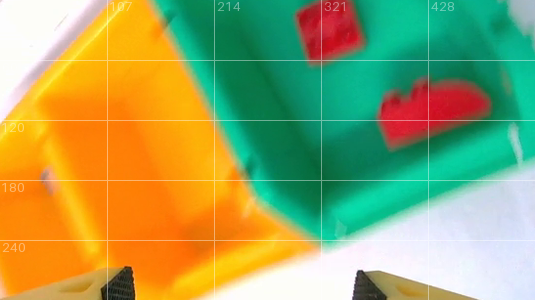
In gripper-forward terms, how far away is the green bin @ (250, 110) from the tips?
About 4.9 inches, forward only.
